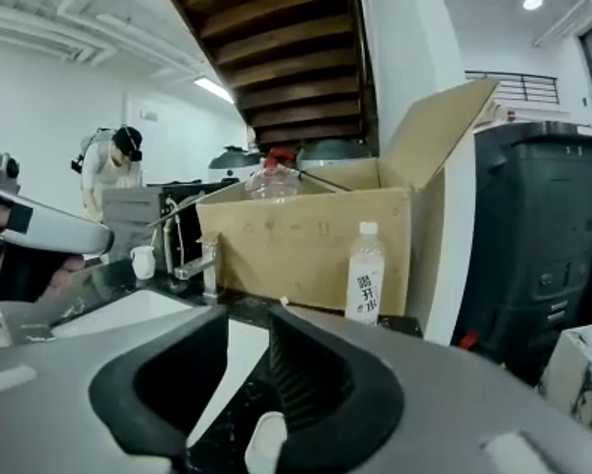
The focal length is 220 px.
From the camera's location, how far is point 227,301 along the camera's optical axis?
0.57m

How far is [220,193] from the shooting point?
0.74 metres

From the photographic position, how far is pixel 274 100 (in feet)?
6.45

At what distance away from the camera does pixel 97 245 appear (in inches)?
5.00

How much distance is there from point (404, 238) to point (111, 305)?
0.72 metres

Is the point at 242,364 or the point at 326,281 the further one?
the point at 326,281

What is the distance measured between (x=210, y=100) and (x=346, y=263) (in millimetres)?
4002

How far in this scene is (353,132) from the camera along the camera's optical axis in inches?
88.91

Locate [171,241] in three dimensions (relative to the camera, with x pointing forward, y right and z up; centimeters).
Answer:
(85.6, -51.5, -3.3)

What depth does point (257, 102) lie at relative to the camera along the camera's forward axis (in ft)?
6.58

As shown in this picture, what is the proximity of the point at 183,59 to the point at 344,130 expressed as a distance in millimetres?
2096

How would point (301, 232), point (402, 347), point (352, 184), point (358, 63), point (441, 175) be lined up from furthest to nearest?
point (358, 63) → point (352, 184) → point (441, 175) → point (301, 232) → point (402, 347)

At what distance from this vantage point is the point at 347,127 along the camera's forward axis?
7.392 ft

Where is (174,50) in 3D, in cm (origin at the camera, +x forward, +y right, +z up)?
(167.9, -125.3, 201.2)

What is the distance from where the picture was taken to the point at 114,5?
2.850ft

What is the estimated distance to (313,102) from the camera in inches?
80.93

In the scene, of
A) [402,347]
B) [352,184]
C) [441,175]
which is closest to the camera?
[402,347]

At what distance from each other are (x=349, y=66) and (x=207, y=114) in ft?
8.98

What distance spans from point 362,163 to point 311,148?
0.65m

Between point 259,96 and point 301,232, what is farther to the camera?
point 259,96

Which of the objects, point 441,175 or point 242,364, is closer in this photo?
point 242,364

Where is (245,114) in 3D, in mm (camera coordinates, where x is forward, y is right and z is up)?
(2188, -515, 1338)

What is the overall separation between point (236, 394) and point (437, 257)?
640 mm
